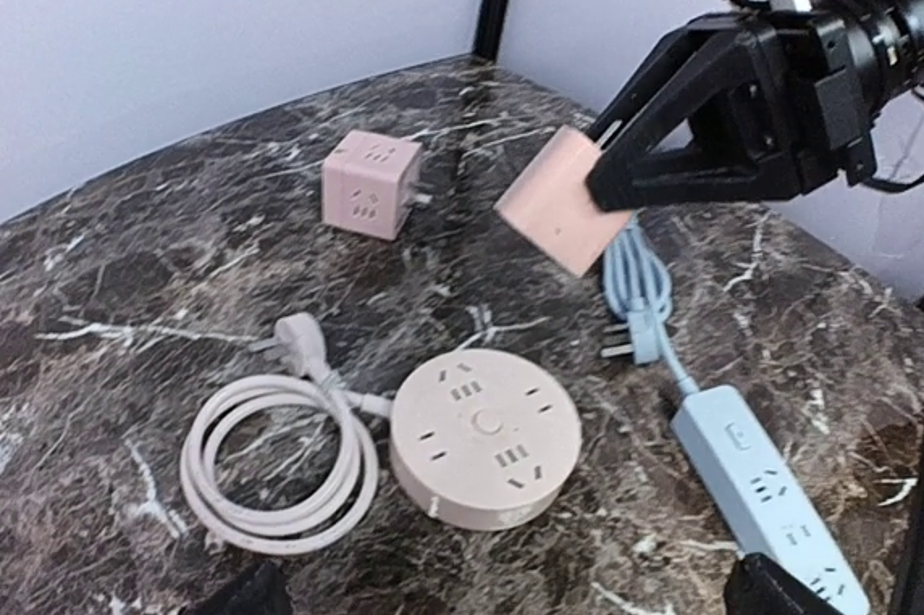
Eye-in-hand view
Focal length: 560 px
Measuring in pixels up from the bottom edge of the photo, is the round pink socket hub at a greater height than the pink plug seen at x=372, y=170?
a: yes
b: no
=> b
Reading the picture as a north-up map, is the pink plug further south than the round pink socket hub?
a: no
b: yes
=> a
